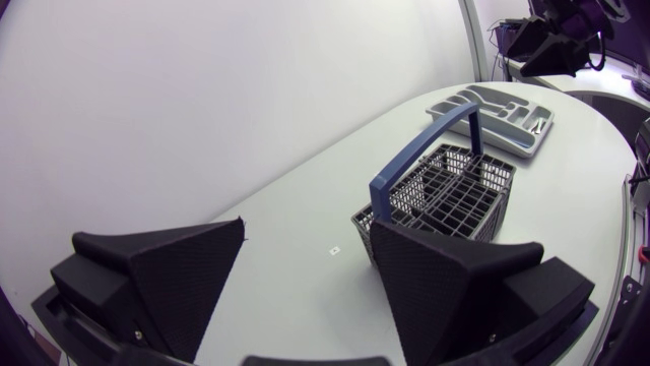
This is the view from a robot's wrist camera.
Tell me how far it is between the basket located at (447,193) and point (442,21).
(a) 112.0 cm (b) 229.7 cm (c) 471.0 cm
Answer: a
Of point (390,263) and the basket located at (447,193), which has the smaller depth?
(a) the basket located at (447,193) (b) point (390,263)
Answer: b
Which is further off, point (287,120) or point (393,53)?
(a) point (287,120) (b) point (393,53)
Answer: b
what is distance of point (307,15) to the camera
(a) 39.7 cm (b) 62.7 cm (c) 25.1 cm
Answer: b
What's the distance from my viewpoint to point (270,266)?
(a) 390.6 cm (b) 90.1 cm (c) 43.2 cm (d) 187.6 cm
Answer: c
